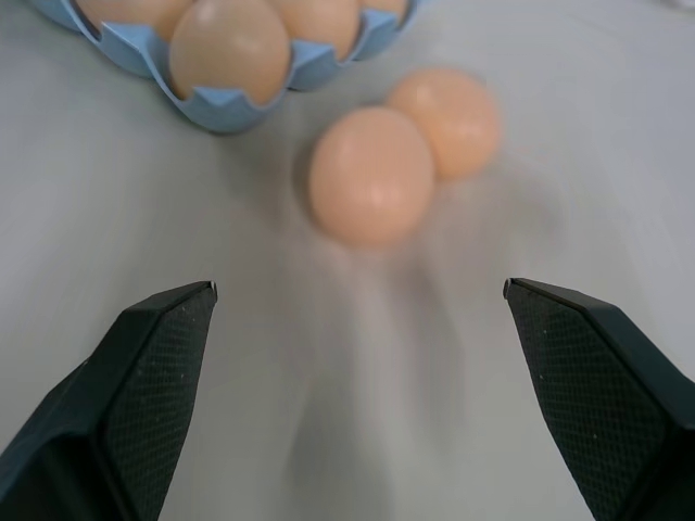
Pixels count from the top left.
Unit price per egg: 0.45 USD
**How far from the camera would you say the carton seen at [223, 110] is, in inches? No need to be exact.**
Its depth is about 6 in.

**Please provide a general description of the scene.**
Two brown eggs rest against each other on a pale, glossy surface, while several more sit in a blue holder at the upper left. Two dark gripper fingers with textured inner faces extend into view from the lower corners.

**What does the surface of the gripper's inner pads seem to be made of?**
Dark, textured rubber or plastic

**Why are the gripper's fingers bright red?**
The gripper's fingers are not red; they are very dark, close to black.

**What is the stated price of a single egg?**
The stated price of a single egg is 0.45 USD.

